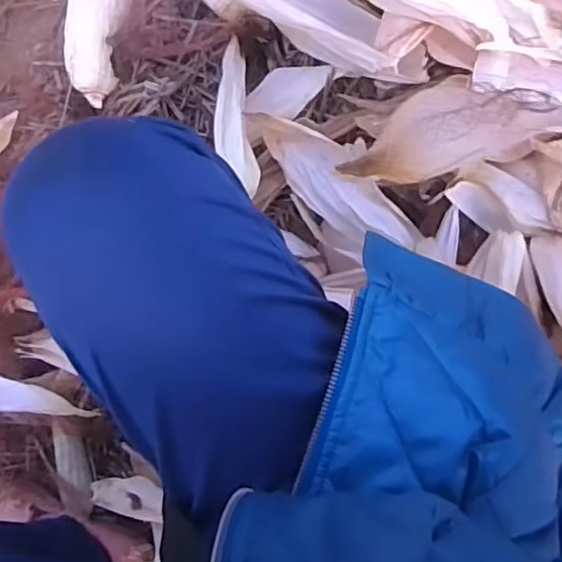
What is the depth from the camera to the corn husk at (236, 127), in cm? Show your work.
Edges: (231, 36), (253, 198)
True span across the view ≈ 16.6 cm
Apparent span = √((253 − 231)² + (198 − 36)²) = 163 px
Focal length ≈ 620 px
Distance from the camera = focal length × true span ÷ apparent span = 620 × 16.6 ÷ 163 = 63.1 cm
